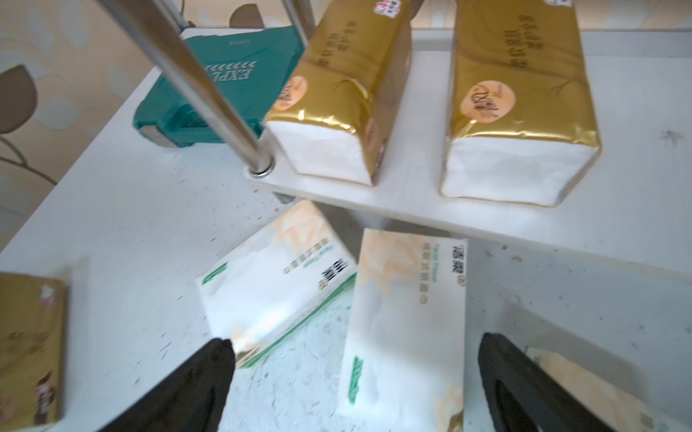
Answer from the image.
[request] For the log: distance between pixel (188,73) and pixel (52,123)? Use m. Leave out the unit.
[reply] 0.552
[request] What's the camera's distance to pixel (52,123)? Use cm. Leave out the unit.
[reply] 48.9
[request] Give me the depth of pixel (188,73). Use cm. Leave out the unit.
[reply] 17.4
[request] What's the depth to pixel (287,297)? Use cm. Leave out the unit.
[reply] 22.8
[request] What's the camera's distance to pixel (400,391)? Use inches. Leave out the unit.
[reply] 7.3
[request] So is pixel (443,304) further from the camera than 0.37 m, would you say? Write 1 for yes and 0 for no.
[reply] 0
